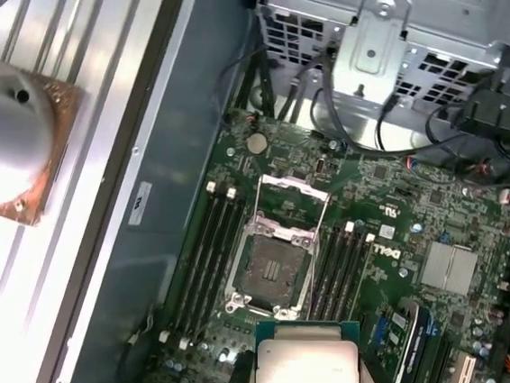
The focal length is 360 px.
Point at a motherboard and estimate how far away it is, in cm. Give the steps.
Pixel: (309, 229)
Endpoints: (183, 248), (493, 336)
Span in pixels = √((493 − 183)² + (336 − 248)²) = 322 px
True span ≈ 30.9 cm
Distance from the camera = focal length × true span / span in pixels = 360 × 30.9 / 322 = 34.5 cm
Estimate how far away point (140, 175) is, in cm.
20.7
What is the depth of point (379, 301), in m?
0.34
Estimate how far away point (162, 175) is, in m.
0.26
